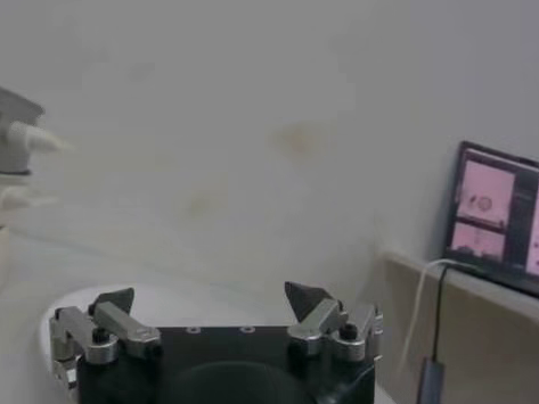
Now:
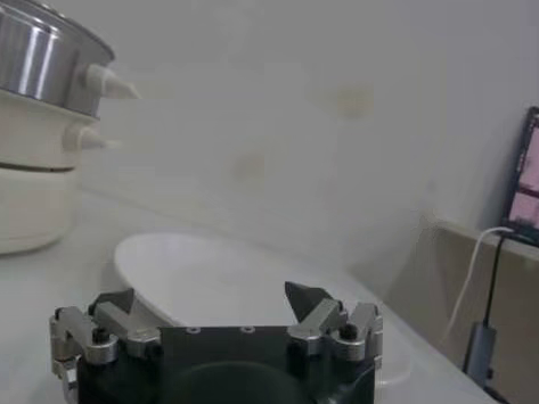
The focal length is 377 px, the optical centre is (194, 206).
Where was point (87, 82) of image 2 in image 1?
[8, 141]
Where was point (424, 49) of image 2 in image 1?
[362, 89]
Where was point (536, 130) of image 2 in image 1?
[468, 162]
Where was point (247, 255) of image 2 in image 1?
[196, 302]
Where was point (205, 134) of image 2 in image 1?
[155, 176]
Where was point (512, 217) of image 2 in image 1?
[454, 247]
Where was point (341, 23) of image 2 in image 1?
[282, 65]
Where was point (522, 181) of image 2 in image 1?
[460, 211]
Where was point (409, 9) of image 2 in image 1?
[345, 52]
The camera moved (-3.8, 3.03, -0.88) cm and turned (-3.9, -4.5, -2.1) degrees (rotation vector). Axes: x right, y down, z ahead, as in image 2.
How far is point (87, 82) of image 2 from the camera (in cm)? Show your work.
Match in image 1: (8, 141)
Lens distortion: small
Corrected for the turn = (8, 141) rotated by (3.9, 4.5, 2.1) degrees = (44, 111)
Parallax in x = 44 - 87 = -43 px
Pixels from centre = 44 - 194 = -150 px
Depth = (focal length * move right - pixels from centre * move ahead) / parallax = (377 * (-3.8) - (-150) * (-0.88)) / (-43) = (-1432.6 - 132) / (-43) = -1564.6 / (-43) = 36.4 cm
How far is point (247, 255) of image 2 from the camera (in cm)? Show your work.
Match in image 1: (196, 302)
Lens distortion: small
Corrected for the turn = (196, 302) rotated by (3.9, 4.5, 2.1) degrees = (222, 276)
Parallax in x = 222 - 247 = -25 px
Pixels from centre = 222 - 194 = 28 px
Depth = (focal length * move right - pixels from centre * move ahead) / parallax = (377 * (-3.8) - 28 * (-0.88)) / (-25) = (-1432.6 - (-24.64)) / (-25) = -1407.96 / (-25) = 56.3 cm
